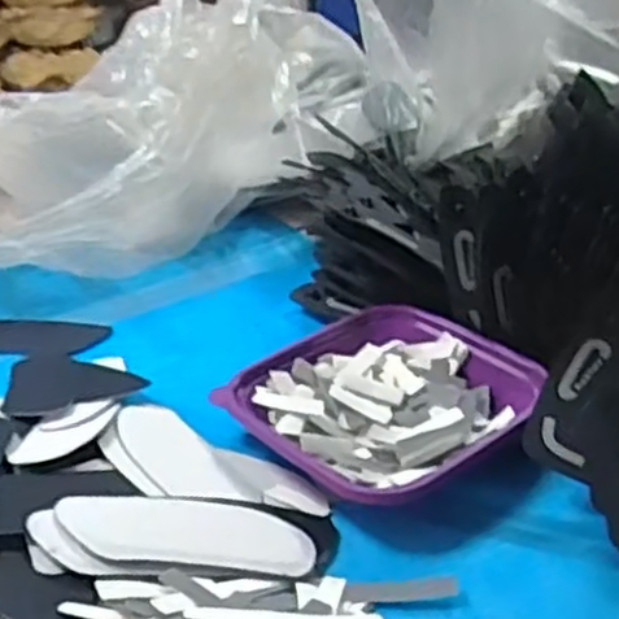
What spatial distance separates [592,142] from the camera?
2.208 feet

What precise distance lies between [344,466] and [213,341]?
20.4 cm

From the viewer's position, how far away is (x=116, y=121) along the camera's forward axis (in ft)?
2.794

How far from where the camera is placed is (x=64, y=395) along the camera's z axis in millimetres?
655

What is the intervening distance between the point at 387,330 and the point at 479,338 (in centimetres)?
6.9

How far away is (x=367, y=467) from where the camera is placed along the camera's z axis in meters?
0.577

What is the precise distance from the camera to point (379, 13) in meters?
1.013

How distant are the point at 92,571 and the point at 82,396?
0.189 meters

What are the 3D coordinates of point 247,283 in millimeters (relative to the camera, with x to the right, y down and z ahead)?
(-54, -22, 822)

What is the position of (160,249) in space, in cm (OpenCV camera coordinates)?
(-13.7, -5.3, 86.5)

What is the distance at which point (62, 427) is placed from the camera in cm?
60.5

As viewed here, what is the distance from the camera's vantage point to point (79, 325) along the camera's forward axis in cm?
77.4

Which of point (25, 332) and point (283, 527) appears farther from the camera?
point (25, 332)

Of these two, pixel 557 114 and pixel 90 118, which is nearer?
pixel 557 114

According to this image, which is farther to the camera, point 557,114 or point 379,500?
point 557,114

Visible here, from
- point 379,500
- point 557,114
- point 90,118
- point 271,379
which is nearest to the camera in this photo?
point 379,500

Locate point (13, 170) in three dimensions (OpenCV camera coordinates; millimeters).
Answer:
(-263, -122, 856)

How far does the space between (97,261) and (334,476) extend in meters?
0.388

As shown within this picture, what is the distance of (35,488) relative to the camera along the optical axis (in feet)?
1.767

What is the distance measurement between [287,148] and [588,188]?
33.5 cm

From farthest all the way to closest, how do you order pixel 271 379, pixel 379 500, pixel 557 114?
pixel 557 114, pixel 271 379, pixel 379 500

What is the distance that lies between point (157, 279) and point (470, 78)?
383 mm

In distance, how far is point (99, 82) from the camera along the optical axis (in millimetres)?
888
